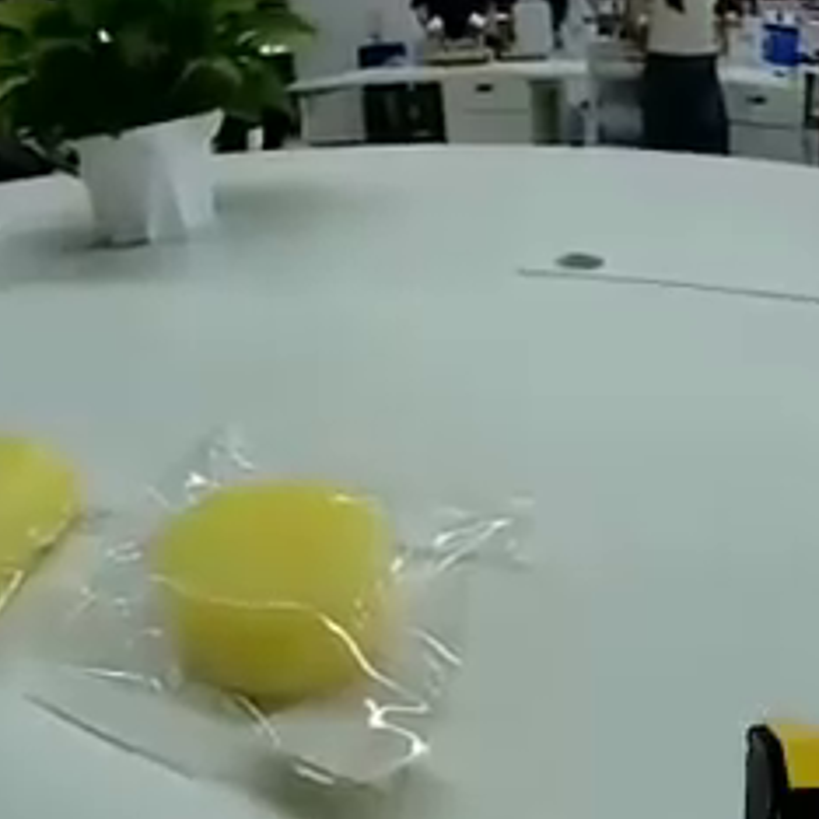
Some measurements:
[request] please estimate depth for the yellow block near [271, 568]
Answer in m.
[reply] 0.225 meters.
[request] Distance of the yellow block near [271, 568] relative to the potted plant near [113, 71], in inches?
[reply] 23.9 inches.
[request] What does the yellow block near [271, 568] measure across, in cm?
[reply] 7.0 centimeters.
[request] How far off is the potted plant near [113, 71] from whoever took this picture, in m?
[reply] 0.655 meters.
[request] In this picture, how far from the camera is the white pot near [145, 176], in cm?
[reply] 71.5 centimeters.
